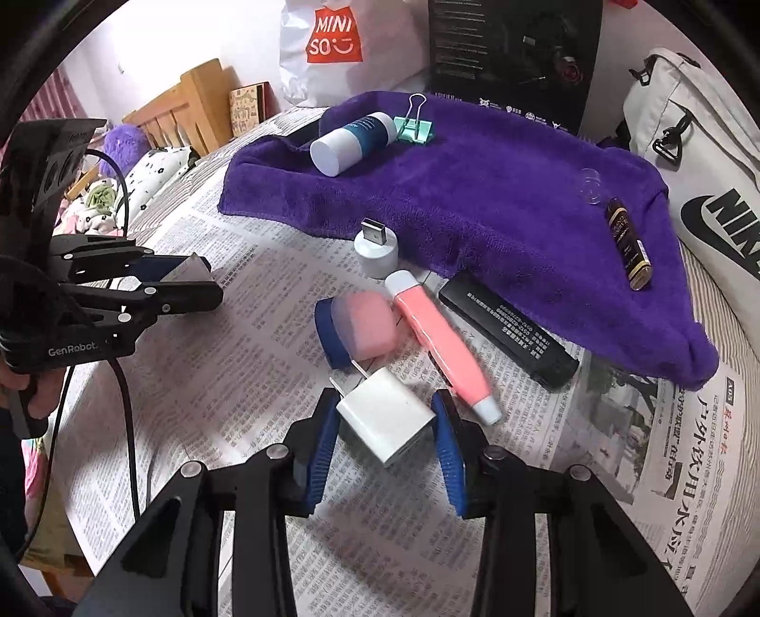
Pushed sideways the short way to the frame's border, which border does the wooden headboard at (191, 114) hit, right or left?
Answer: left
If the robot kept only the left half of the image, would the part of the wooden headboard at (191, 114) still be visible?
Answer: yes
